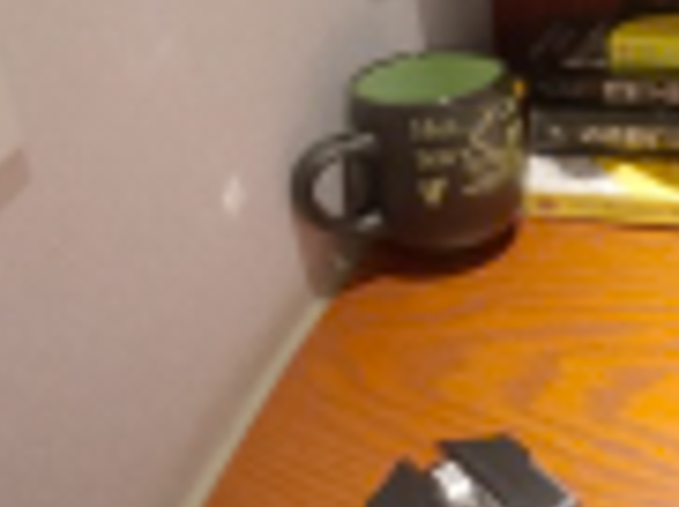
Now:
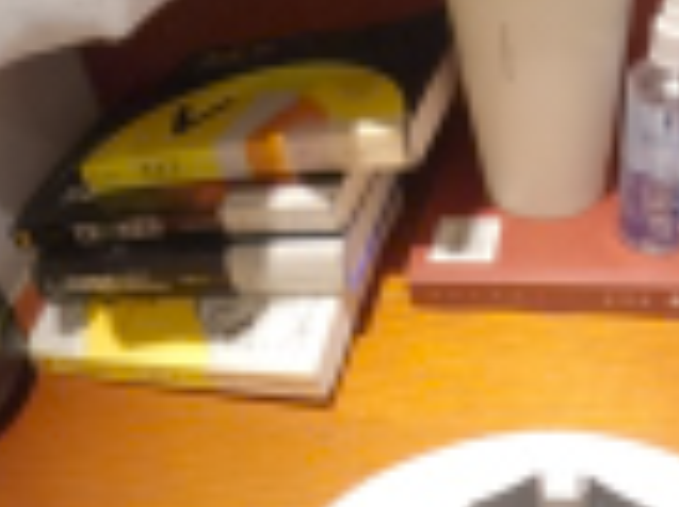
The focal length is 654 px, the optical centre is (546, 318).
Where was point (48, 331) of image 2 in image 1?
[547, 175]
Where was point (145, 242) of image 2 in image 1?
out of view
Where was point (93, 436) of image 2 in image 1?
[641, 267]
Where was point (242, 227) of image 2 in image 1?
out of view
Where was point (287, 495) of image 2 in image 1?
out of view
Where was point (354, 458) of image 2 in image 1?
out of view
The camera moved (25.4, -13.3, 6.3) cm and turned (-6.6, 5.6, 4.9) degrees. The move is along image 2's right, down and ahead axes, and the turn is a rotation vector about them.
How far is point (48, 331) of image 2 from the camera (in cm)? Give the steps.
Same point in image 1: (547, 175)
Lens distortion: too large to triangulate
Estimated depth ≈ 30.4 cm
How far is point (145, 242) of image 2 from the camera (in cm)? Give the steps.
Same point in image 1: out of view, so can't triangulate
Estimated depth ≈ 29.7 cm
